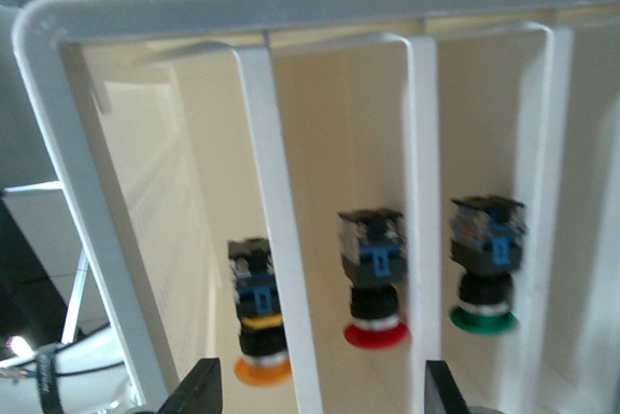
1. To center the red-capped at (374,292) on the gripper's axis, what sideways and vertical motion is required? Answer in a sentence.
You point straight at the red-capped at (374,292) after moving 2.5 cm right and 2.1 cm up.
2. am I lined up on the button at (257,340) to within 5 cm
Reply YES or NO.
YES
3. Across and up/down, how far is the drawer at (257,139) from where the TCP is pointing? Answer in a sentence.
Lining up the fingers on the drawer at (257,139) means moving them 2.3 cm left and 9.6 cm up.
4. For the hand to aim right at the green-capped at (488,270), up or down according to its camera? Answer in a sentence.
From the wrist cam's viewpoint, getting the tool on the green-capped at (488,270) means going up.
